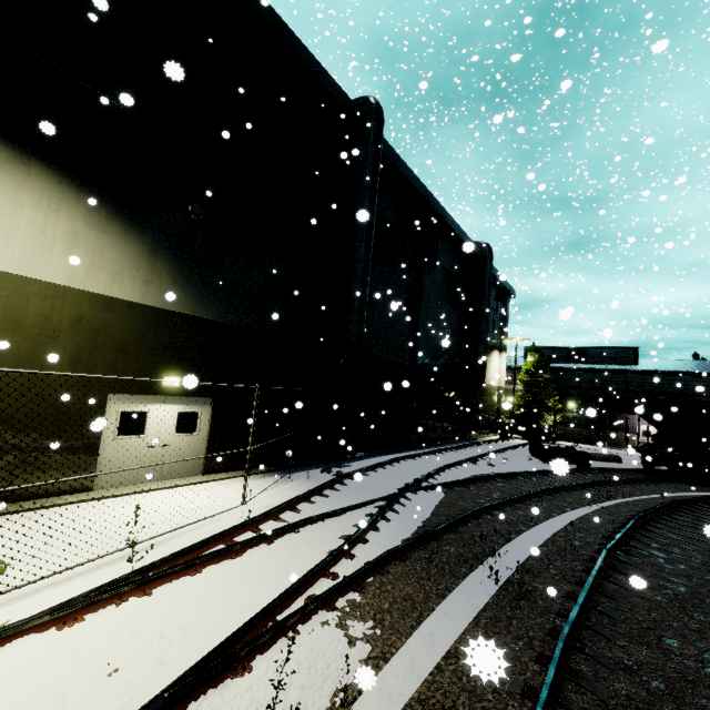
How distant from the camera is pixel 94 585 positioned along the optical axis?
5035mm

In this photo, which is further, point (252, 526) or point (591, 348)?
point (591, 348)

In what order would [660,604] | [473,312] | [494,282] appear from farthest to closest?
[494,282] → [473,312] → [660,604]

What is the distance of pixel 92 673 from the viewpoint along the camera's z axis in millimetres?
3596

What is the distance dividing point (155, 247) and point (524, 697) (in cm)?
1188

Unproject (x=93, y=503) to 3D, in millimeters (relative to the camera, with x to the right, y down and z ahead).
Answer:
(-6244, 3540, 8484)

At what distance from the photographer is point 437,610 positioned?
553 centimetres

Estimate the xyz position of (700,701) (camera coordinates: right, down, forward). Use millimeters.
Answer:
(3955, 3967, 4062)

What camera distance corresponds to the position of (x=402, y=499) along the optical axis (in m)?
10.2

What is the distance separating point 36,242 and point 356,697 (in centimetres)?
1046

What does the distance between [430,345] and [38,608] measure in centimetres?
2255

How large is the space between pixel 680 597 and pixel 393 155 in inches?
758

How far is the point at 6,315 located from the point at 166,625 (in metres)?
7.47

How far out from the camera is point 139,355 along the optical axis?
9812mm

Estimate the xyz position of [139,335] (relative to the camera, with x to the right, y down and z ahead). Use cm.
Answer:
(-596, -54, 980)

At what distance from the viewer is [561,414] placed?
34250 mm

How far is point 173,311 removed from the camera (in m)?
10.6

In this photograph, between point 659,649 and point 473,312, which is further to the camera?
point 473,312

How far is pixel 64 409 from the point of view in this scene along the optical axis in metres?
8.53

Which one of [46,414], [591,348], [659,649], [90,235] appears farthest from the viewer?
[591,348]

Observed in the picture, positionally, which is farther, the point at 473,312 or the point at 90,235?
the point at 473,312

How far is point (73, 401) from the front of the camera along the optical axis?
28.4ft

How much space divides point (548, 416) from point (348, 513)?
3155cm
